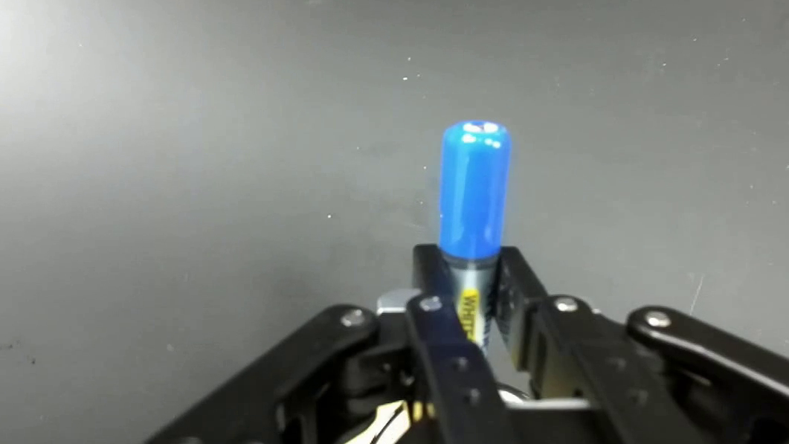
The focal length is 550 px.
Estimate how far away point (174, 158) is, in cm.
29.5
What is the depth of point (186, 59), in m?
0.303
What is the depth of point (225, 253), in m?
0.293
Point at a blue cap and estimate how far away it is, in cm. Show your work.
Position in the image: (476, 143)
Opposite edges: (470, 259), (477, 120)
Apparent size = sqrt((477 - 470)^2 + (259 - 120)^2) = 139 px
True size ≈ 4.0 cm
Depth = focal length * true size / apparent size = 550 * 4.0 / 139 = 15.8 cm
